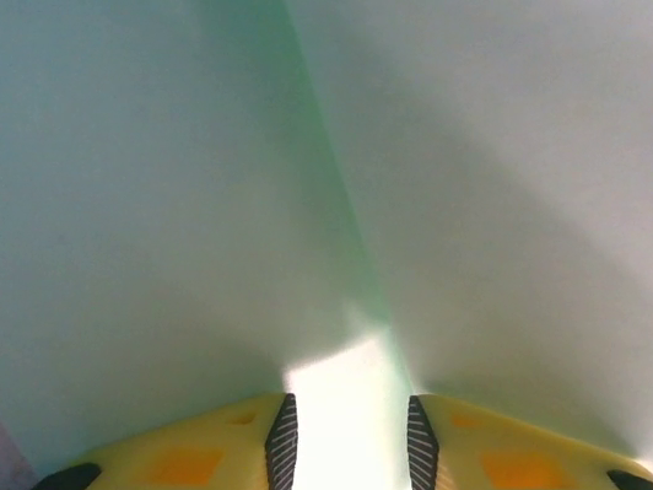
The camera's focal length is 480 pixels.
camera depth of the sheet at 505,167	68 mm
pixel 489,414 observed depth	77 mm
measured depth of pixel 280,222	75 mm
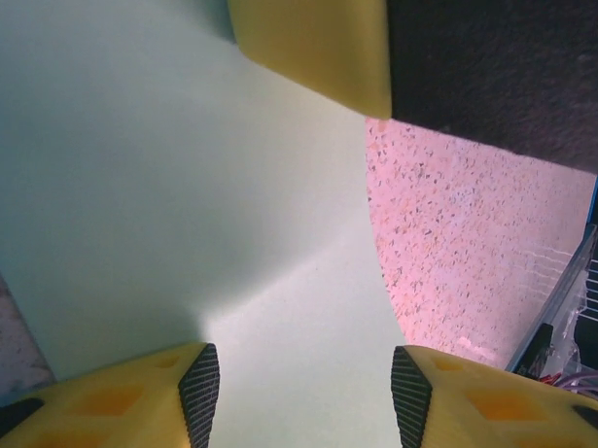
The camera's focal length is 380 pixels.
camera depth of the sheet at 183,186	79 mm
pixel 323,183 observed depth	110 mm
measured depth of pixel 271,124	91 mm
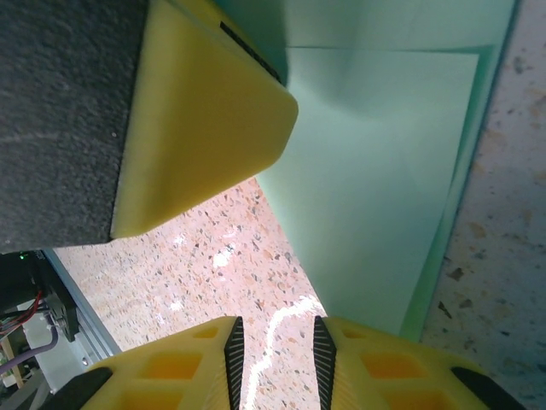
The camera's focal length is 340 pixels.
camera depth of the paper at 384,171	79 mm
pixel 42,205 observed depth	47 mm
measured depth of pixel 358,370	62 mm
